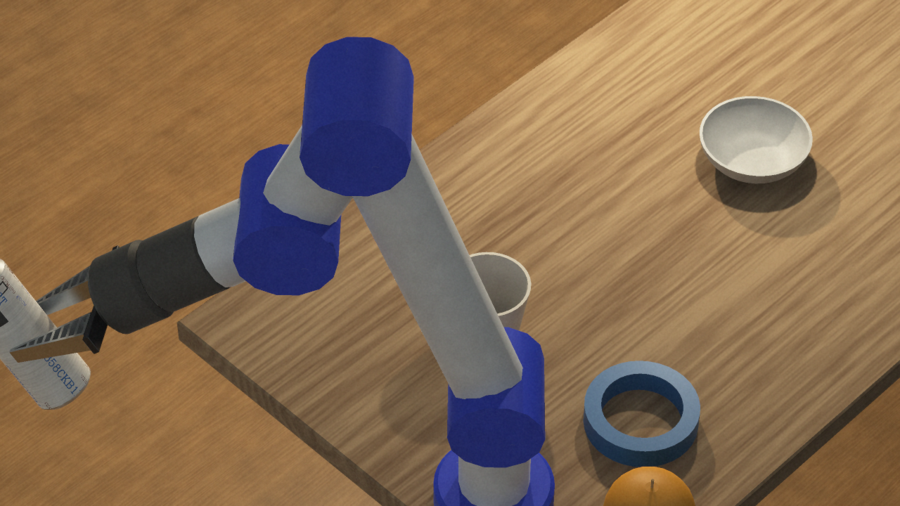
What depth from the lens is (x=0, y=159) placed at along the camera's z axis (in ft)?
11.706

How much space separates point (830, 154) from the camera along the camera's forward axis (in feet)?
8.380

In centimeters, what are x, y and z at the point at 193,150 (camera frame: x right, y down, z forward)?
(-36.8, -14.7, 358.0)

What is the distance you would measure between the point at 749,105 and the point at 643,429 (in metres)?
0.423

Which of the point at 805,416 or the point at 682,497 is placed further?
the point at 805,416

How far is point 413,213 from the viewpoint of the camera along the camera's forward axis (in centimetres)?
193.2

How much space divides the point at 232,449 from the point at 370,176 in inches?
54.89

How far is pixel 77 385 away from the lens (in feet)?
6.877

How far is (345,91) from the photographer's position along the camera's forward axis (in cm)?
185.3

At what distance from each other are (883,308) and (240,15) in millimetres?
1602

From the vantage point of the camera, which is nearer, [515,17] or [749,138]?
[749,138]

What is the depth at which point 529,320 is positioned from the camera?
94.58 inches

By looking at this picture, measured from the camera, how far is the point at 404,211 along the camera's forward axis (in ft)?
6.318

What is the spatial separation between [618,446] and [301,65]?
1546 millimetres

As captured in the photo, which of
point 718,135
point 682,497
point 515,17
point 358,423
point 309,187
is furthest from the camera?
point 515,17

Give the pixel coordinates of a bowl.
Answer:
(755,139)

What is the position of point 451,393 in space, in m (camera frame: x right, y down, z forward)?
(0.001, 0.120, 2.128)

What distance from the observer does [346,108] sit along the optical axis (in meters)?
1.840
